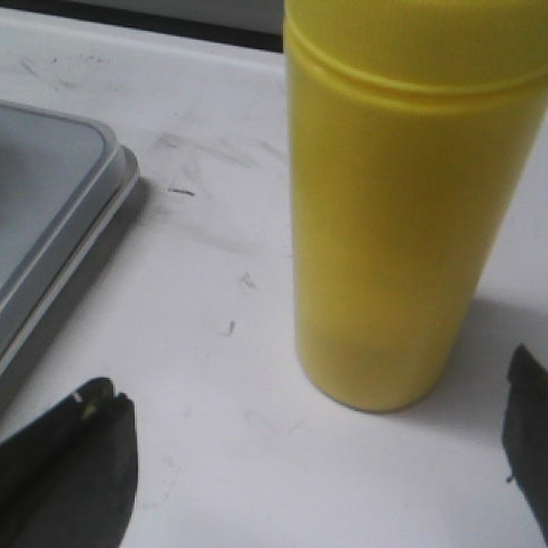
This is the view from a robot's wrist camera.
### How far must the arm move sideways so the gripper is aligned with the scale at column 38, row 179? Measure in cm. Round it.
Left: 12cm.

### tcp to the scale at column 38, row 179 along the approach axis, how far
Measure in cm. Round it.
14cm.

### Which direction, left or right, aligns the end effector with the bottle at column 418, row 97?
Right.

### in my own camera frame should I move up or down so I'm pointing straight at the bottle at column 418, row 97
Up.

